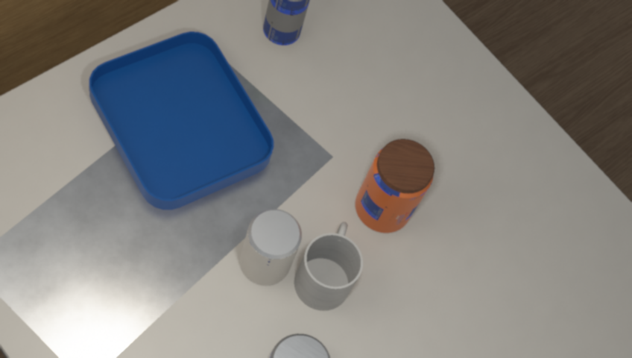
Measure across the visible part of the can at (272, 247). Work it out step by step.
True size ≈ 7.1 cm
Opposite edges: (245, 237), (295, 257)
Size in the image = sqrt((295 - 245)^2 + (257 - 237)^2) = 54 px
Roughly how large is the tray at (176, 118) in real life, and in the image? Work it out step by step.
True size ≈ 22.0 cm
Opposite edges: (118, 151), (240, 84)
Size in the image = sqrt((240 - 118)^2 + (151 - 84)^2) = 139 px
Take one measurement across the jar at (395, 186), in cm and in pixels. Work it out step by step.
True size ≈ 8.4 cm
Opposite edges: (367, 172), (421, 199)
Size in the image = sqrt((421 - 367)^2 + (199 - 172)^2) = 60 px
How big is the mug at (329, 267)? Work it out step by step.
True size ≈ 11.2 cm
Opposite edges: (307, 305), (347, 238)
Size in the image = sqrt((347 - 307)^2 + (305 - 238)^2) = 78 px
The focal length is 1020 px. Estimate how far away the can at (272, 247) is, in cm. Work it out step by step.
Distance = focal length * true size / size in the image = 1020 * 7.1 / 54 = 134.1 cm
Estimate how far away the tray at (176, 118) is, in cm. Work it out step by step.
Distance = focal length * true size / size in the image = 1020 * 22.0 / 139 = 161.4 cm
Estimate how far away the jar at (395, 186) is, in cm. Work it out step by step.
Distance = focal length * true size / size in the image = 1020 * 8.4 / 60 = 142.8 cm
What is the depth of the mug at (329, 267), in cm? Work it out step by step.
Distance = focal length * true size / size in the image = 1020 * 11.2 / 78 = 146.5 cm
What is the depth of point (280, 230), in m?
1.380
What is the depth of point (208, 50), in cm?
161.4
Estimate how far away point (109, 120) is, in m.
1.497
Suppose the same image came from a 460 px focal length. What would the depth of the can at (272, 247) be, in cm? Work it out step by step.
Distance = focal length * true size / size in the image = 460 * 7.1 / 54 = 60.5 cm
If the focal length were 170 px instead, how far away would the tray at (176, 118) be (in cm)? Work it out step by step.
Distance = focal length * true size / size in the image = 170 * 22.0 / 139 = 26.9 cm
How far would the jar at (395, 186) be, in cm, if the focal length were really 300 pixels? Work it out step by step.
Distance = focal length * true size / size in the image = 300 * 8.4 / 60 = 42.0 cm
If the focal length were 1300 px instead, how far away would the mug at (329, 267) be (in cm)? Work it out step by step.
Distance = focal length * true size / size in the image = 1300 * 11.2 / 78 = 186.7 cm
